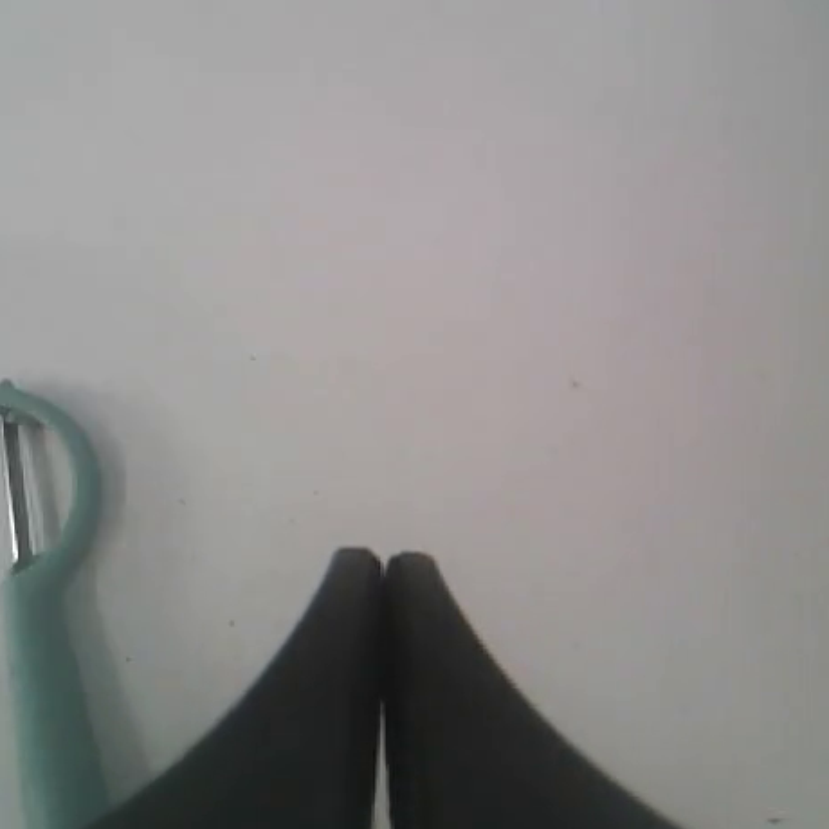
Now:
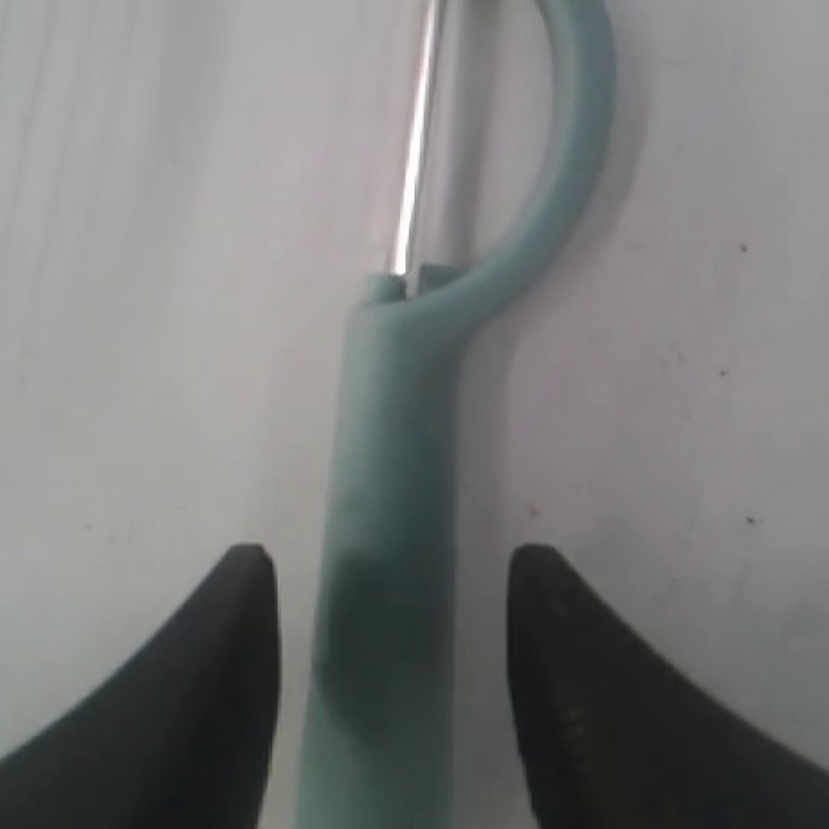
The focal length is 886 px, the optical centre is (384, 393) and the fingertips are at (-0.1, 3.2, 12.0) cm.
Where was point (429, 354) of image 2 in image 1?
[39, 588]
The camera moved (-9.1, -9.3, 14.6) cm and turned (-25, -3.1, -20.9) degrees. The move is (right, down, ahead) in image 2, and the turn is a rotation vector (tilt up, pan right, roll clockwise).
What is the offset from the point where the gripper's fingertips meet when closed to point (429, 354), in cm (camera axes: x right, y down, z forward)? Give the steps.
Match in image 1: (39, 588)
Lens distortion: small
Without the rotation = (39, 588) rotated by (25, 3.1, 20.9) degrees = (108, 73)
Shift in x = 108 − 429 = -321 px
Pixels from centre = 108 − 384 = -276 px
Depth = (focal length × move right − pixels from centre × move ahead) ÷ shift = (886 × (-9.1) − (-276) × 14.6) ÷ (-321) = (-8062.6 − (-4029.6)) ÷ (-321) = -4033 ÷ (-321) = 12.6 cm
Right of the camera = (x − centre x) × depth ÷ focal length = (429 − 384) × 12.6 ÷ 886 = 0.6 cm
Down from the camera = (y − centre y) × depth ÷ focal length = (354 − 393) × 12.6 ÷ 886 = -0.6 cm
From the fingertips = (right, down, depth) − fingertips = (0.6, -0.6, 12.6) − (-0.1, 3.2, 12.0) = (0.7, -3.8, 0.6) cm
Between the fingers? no
